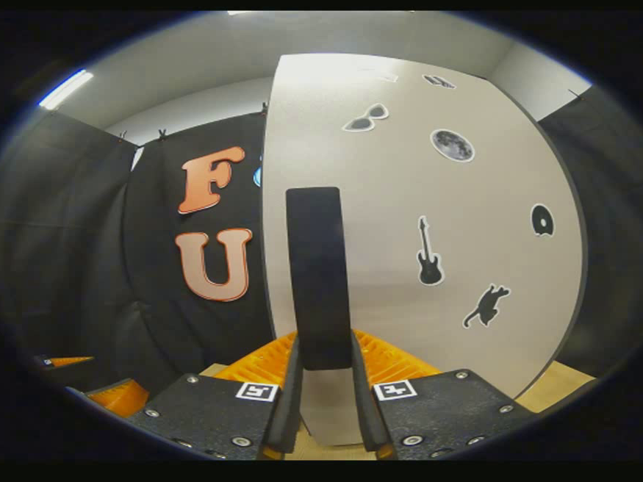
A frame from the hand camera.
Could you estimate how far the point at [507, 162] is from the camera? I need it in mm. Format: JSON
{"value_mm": 189}

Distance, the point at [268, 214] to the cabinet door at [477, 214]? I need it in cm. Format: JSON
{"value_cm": 18.7}

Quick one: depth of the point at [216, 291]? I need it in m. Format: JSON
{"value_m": 0.771}

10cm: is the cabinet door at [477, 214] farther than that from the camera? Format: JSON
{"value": true}

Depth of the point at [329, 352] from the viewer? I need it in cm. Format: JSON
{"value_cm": 12.4}

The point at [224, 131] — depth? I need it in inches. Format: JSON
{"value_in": 34.3}

